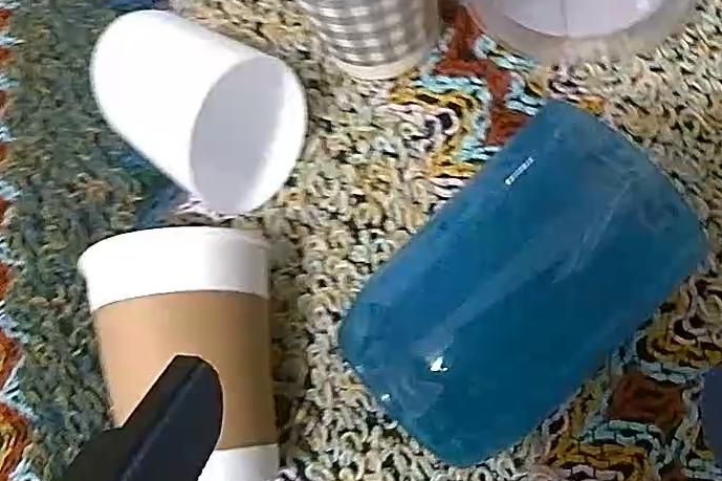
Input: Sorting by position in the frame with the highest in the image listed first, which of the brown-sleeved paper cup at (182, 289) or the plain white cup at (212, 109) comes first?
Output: the plain white cup
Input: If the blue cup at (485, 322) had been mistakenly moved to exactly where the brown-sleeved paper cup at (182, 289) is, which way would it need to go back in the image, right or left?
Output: right
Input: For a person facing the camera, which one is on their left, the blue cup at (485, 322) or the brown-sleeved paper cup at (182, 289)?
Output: the blue cup
